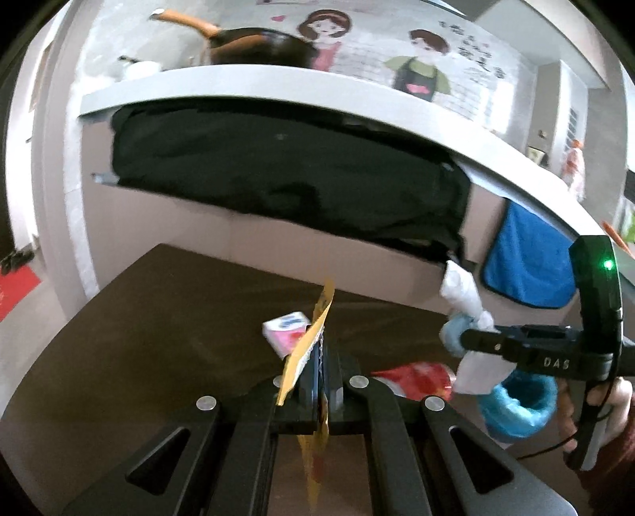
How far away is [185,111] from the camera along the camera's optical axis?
0.970 feet

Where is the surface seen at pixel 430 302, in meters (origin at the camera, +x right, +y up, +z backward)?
(0.208, -0.064, -0.419)

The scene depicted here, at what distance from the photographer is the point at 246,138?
0.311 m

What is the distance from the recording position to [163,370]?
0.211m

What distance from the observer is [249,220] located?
15.28 inches

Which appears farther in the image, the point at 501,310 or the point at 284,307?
the point at 501,310

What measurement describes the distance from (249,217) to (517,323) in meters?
0.613

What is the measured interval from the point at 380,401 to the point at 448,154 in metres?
0.363

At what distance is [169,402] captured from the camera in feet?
0.600

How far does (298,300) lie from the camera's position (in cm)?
37.6

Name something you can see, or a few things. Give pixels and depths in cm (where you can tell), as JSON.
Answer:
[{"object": "pan", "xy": [254, 48]}, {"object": "blue towel", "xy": [528, 262], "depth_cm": 33.8}, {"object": "small pink-and-white carton", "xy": [288, 330], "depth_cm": 28.3}, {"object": "brown table", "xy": [179, 318], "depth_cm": 28.1}, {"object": "flat yellow snack pouch", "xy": [308, 349]}, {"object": "black cloth", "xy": [278, 175], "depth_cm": 32.8}]

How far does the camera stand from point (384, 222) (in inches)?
13.92

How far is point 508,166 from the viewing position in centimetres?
26.4

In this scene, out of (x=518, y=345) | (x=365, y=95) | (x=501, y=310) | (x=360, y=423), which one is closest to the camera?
(x=360, y=423)

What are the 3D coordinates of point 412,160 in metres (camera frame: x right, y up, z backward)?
(0.136, 0.156, -0.310)

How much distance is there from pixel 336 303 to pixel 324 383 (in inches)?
12.18

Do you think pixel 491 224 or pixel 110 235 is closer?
pixel 491 224

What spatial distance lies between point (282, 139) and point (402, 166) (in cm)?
17.5
